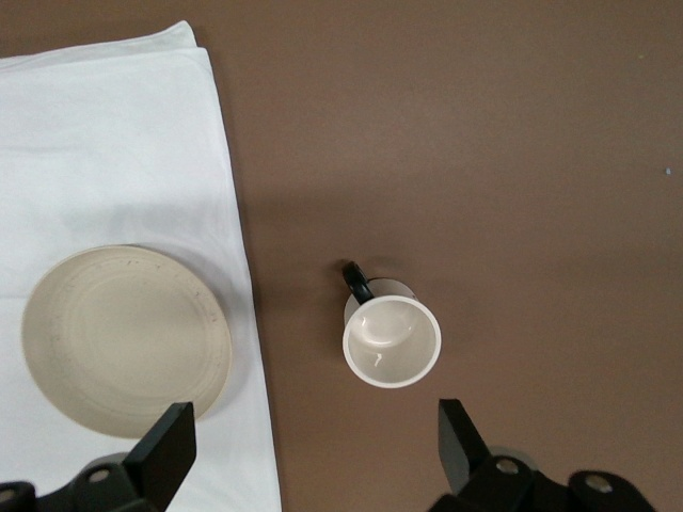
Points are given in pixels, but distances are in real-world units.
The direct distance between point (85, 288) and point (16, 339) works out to 0.109 m.
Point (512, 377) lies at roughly 0.496 m from the camera.
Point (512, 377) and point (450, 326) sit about 0.102 m from each other.
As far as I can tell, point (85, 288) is 0.452 m from the camera.
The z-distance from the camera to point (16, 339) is 0.467 m.
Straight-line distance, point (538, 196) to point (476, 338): 0.176 m.
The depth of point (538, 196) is 0.453 m.
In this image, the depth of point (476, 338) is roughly 0.486 m.
